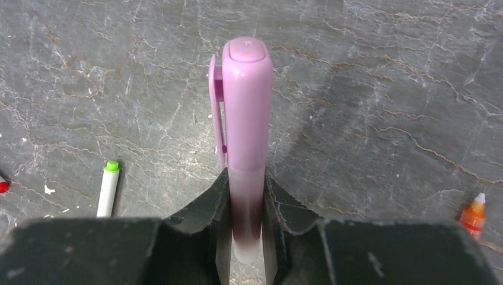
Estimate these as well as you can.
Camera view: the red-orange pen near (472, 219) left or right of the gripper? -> Right.
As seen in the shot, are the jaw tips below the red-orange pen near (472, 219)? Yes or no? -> No.
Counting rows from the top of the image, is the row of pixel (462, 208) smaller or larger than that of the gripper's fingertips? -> Larger.
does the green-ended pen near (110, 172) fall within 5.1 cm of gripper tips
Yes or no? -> No.
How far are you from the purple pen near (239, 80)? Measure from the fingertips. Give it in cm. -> 9 cm.
